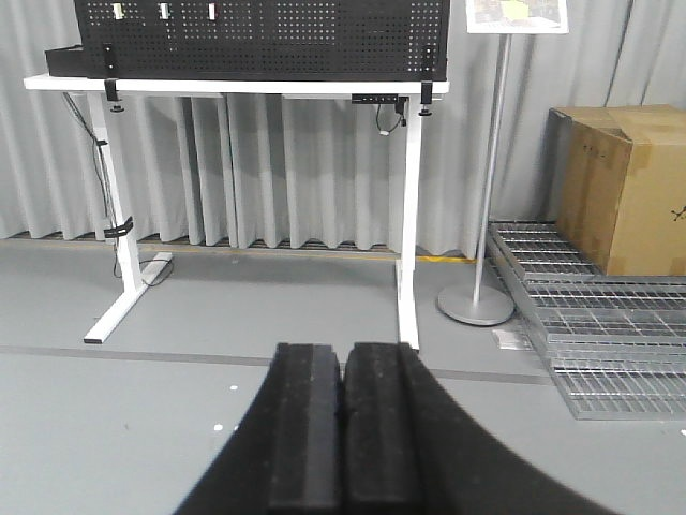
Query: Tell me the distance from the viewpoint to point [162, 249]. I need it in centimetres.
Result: Roughly 245.6cm from the viewpoint.
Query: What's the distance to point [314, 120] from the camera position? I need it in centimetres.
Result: It's about 221.1cm away.
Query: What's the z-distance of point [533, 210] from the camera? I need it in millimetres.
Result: I'd say 2460mm.
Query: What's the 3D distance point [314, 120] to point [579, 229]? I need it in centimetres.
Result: Best guess: 111.3cm.
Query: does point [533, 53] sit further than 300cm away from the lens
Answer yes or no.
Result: No.
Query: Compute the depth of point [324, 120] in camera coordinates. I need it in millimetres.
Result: That's 2189mm.
